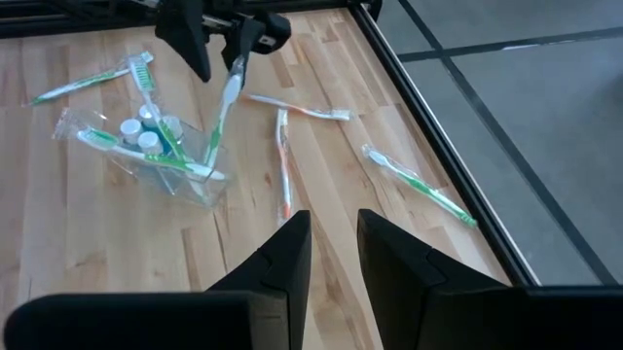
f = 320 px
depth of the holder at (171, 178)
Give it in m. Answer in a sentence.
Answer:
It's 0.431 m away.
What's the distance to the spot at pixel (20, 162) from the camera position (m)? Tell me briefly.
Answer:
Roughly 0.424 m from the viewpoint.
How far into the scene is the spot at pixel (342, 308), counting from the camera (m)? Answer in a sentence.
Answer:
The spot at pixel (342, 308) sits about 0.387 m away.
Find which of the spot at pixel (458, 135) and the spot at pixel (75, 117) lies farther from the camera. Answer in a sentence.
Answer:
The spot at pixel (458, 135) is further.
